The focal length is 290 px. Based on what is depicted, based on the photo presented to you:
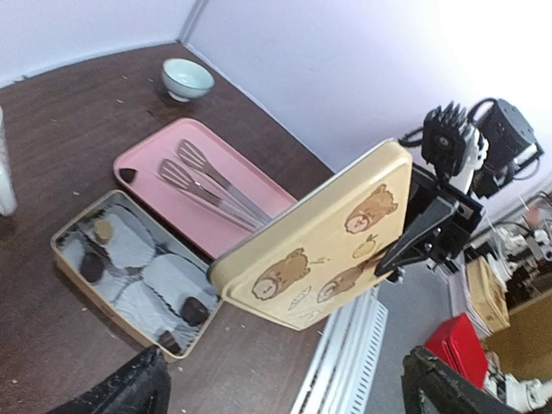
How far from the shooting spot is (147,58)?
576mm

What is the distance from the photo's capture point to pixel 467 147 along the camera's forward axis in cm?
16.8

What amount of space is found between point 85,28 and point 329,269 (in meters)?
0.65

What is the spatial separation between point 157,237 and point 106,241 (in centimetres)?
6.7

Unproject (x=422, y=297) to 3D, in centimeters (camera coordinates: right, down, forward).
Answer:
(35.2, 20.9, 66.0)

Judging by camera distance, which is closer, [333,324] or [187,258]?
[187,258]

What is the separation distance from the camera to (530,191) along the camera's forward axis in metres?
0.57

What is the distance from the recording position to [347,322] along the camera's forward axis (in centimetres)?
47.9

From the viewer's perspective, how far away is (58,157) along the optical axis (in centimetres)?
33.3

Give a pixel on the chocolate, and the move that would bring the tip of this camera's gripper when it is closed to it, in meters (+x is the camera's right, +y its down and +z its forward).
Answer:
[91,268], offset (-0.226, 0.009, 0.194)

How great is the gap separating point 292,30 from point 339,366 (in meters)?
0.74

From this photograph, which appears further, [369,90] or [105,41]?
[369,90]

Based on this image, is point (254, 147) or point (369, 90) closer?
point (254, 147)

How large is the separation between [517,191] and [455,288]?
34.1cm

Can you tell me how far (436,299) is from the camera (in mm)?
700

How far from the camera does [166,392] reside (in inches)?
3.54

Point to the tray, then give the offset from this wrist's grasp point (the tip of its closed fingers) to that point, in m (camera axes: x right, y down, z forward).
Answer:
(242, 168), offset (-0.078, -0.142, 0.449)

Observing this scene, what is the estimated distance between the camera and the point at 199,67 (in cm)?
56.4

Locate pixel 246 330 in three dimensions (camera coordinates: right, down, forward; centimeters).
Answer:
(-5.1, 15.6, 37.2)
